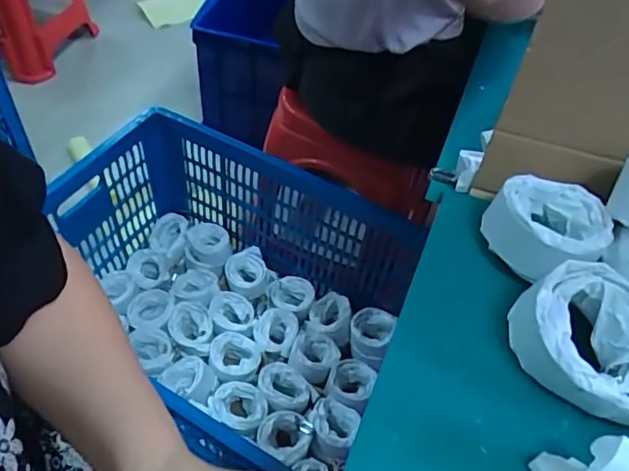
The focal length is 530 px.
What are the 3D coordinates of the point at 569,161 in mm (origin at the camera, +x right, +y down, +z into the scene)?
(233, -67, 496)

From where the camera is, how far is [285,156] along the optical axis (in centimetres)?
108.8

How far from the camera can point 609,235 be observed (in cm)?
44.2

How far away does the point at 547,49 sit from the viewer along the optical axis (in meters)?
0.417

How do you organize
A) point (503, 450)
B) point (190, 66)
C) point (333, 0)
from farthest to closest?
point (190, 66)
point (333, 0)
point (503, 450)

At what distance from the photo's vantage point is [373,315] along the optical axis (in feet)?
3.654

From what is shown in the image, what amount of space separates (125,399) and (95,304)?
77mm

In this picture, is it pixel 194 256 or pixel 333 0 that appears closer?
pixel 333 0

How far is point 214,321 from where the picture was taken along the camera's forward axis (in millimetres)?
1117

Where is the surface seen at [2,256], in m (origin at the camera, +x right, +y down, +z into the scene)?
(-0.171, 0.012, 0.283)

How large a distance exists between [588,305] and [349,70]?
568 millimetres

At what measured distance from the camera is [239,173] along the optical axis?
1.077m

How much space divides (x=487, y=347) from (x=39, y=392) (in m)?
0.327

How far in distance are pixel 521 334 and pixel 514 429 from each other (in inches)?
2.92

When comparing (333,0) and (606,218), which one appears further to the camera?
(333,0)

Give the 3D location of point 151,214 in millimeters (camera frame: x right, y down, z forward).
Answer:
(-394, -50, 1262)

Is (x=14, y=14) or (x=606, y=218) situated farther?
(x=14, y=14)

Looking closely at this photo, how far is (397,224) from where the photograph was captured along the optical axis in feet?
3.106

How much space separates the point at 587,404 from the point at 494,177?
22.5 centimetres

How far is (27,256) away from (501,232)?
36.7 centimetres

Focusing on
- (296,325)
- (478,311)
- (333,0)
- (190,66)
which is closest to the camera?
(478,311)

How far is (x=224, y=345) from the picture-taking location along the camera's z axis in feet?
3.588

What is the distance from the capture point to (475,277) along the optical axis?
1.533 ft
